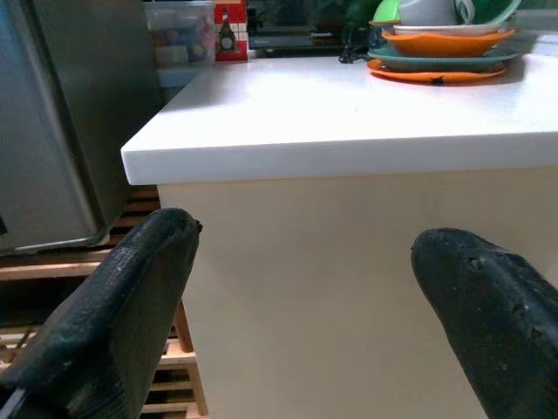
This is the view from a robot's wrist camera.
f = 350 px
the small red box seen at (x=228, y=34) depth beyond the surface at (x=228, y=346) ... 14.9in
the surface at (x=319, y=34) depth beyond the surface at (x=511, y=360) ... 35.9in
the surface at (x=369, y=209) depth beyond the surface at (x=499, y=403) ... 11.6in
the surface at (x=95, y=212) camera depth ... 16.0in
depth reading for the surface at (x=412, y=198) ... 14.2in
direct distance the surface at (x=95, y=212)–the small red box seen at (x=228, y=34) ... 24.2in
